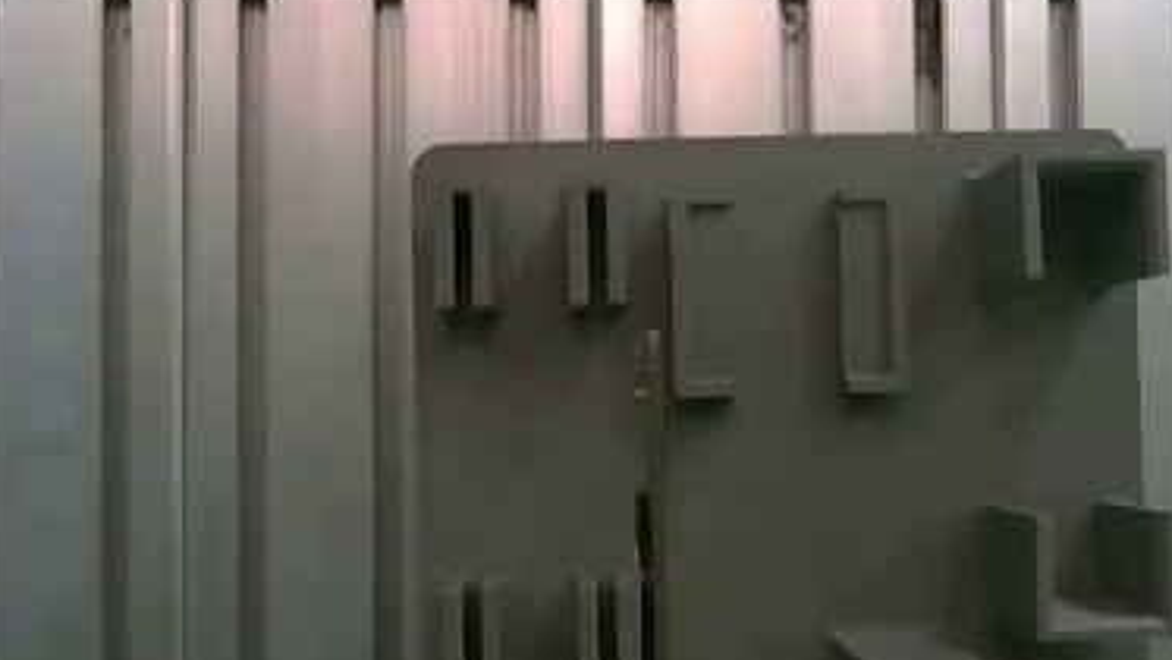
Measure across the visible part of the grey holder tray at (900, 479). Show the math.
Actual span ≈ 19.9 cm
Opposite edges: (423, 536), (1170, 518)
Apparent span = √((1170 - 423)² + (536 - 518)²) = 747 px
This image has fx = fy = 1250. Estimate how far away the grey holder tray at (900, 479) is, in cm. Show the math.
Distance from the camera = focal length × actual span / apparent span = 1250 × 19.9 / 747 = 33.3 cm
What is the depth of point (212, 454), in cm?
35.9
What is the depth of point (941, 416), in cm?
35.2
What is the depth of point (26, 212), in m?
0.360
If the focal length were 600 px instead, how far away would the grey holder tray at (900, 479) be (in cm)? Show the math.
Distance from the camera = focal length × actual span / apparent span = 600 × 19.9 / 747 = 16.0 cm
